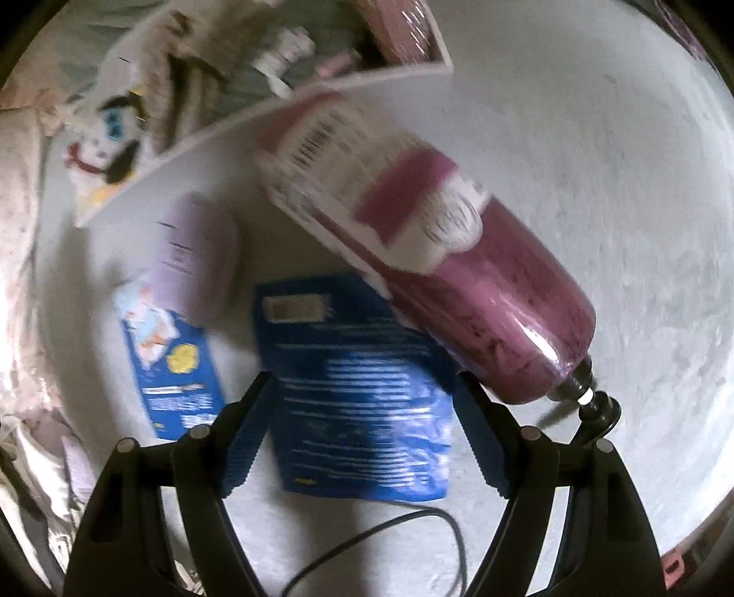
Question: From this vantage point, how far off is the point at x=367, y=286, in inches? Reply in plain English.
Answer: Measured from the camera, the point at x=367, y=286 is 4.6 in away.

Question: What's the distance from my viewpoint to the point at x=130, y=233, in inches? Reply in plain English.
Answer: From the viewpoint of this photo, the point at x=130, y=233 is 5.7 in away.

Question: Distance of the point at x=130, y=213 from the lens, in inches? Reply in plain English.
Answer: The camera is separated from the point at x=130, y=213 by 5.6 in.

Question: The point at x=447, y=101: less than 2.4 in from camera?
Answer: no

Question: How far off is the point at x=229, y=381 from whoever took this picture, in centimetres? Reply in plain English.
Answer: From where the picture was taken, the point at x=229, y=381 is about 13.5 cm away.

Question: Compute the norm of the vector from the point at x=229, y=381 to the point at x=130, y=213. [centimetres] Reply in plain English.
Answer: The point at x=229, y=381 and the point at x=130, y=213 sit about 14.3 cm from each other.

